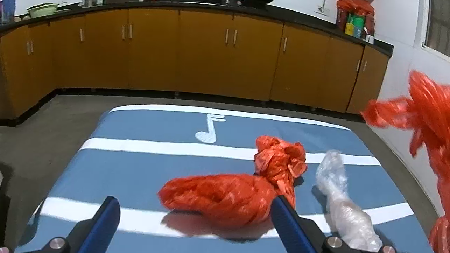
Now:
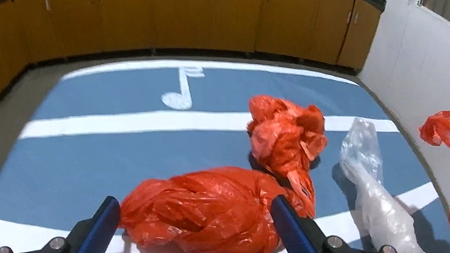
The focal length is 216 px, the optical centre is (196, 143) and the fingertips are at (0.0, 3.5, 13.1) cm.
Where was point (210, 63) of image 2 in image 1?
[230, 111]
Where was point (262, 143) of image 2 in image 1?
[262, 162]
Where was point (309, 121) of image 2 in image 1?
[293, 151]
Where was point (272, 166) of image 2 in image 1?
[267, 177]
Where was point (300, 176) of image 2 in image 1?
[285, 184]
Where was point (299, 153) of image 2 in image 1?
[285, 170]
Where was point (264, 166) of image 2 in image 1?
[263, 177]
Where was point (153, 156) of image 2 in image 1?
[189, 169]
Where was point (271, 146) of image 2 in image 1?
[267, 164]
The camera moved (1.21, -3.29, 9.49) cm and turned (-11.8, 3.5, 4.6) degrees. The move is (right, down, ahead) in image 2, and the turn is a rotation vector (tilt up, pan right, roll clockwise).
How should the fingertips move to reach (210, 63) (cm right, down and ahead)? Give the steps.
In image 1: (230, 111)
Lens distortion: small
With the camera's turn undone = (230, 111) rotated by (11.8, -3.5, -4.6) degrees = (213, 62)
Shift in x = 213 - 210 = 3 px, too small to triangulate
Depth by eye ~ 31.3 cm
Right of the camera ~ 2.2 cm
Down from the camera ~ -12.2 cm
Offset = (right, down, depth) - fingertips = (2.2, -12.2, 31.3) - (0.0, 3.5, 13.1) = (2.2, -15.7, 18.2) cm
If I closed now, would that point be between the fingertips? no
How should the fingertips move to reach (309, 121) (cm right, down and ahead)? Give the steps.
In image 1: (293, 151)
Lens distortion: large, but it has little effect on this depth
With the camera's turn undone = (293, 151) rotated by (11.8, -3.5, -4.6) degrees = (278, 99)
Shift in x = 278 - 309 = -31 px
Pixels from centre = 278 - 196 = 82 px
Depth = (focal length * move right - pixels from centre * move ahead) / shift = (216 * 1.21 - 82 * 9.49) / (-31) = (261.36 - 778.18) / (-31) = -516.82 / (-31) = 16.7 cm
Right of the camera ~ 9.7 cm
Down from the camera ~ -1.9 cm
Offset = (right, down, depth) - fingertips = (9.7, -1.9, 16.7) - (0.0, 3.5, 13.1) = (9.7, -5.4, 3.6) cm
If I closed now, would that point be between the fingertips? no
